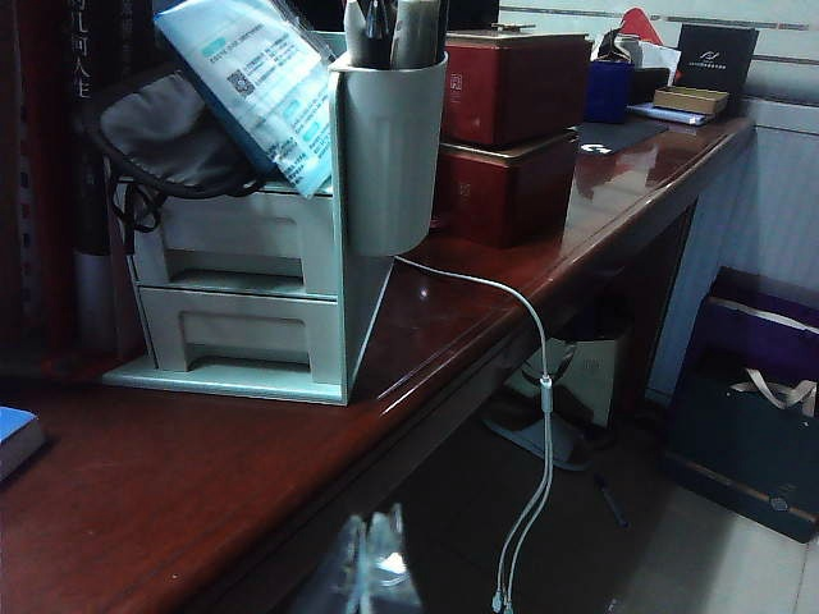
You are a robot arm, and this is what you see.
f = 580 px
TCP advance needed to reach the pen cup seen at column 390, row 142 ... 22.6 cm
the book seen at column 15, row 436 from gripper fingertips ... 27.9 cm
